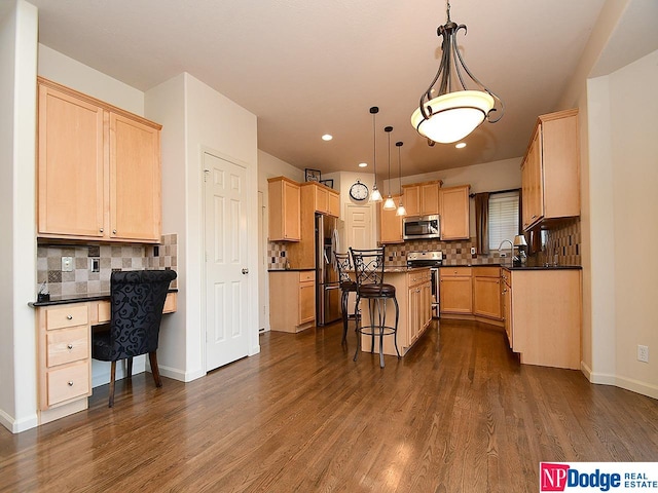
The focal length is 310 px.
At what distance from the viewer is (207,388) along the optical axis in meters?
2.58

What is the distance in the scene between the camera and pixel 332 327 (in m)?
4.98

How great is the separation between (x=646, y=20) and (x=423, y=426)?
2944mm

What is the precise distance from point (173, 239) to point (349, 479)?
2.42 meters

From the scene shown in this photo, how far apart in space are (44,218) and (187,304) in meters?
1.21

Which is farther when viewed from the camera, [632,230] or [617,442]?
[632,230]

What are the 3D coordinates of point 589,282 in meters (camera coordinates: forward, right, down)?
(2.62, 2.22, 0.31)

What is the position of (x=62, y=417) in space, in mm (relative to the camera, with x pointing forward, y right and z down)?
(2125, -1840, 1181)

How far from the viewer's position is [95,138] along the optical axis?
2496 millimetres

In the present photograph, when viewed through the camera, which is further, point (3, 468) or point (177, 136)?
point (177, 136)

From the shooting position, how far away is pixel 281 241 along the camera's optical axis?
518cm

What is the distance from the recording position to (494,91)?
3318 millimetres

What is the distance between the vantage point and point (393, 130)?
4.21 meters

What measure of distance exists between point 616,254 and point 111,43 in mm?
4393

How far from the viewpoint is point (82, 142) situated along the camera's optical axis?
2.42m

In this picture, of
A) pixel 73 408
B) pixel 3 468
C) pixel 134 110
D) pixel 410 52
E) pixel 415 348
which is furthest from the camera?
pixel 415 348

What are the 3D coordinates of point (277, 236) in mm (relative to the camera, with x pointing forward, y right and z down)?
(4805, -810, -152)

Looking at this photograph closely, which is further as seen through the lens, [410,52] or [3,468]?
[410,52]

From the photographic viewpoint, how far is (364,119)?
386 centimetres

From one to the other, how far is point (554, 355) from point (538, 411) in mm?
1146

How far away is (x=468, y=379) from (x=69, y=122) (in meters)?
3.82

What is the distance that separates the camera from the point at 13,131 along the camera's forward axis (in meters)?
2.00

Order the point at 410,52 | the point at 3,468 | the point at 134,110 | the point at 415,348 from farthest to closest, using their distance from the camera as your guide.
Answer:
the point at 415,348
the point at 134,110
the point at 410,52
the point at 3,468
